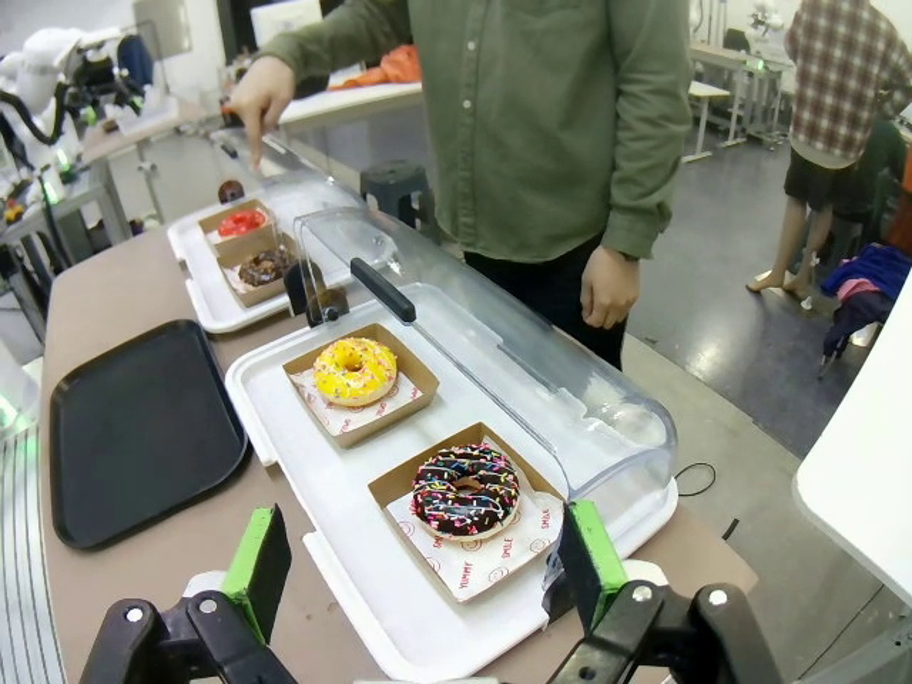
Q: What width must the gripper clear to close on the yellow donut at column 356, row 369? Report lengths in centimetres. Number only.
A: 9.2
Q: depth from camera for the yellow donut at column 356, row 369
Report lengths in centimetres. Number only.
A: 57.9
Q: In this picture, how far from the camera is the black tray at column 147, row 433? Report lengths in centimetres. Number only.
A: 54.7
